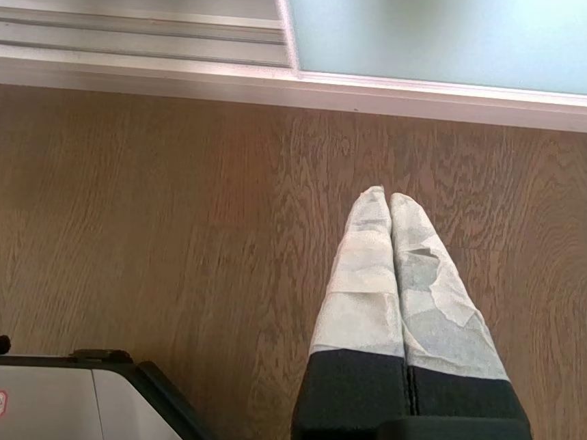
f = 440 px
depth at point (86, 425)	41 cm.
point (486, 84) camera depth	63 cm.
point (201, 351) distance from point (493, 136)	58 cm.
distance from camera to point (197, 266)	70 cm.
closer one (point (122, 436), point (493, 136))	Point (122, 436).
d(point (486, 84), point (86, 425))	65 cm.
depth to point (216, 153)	75 cm.
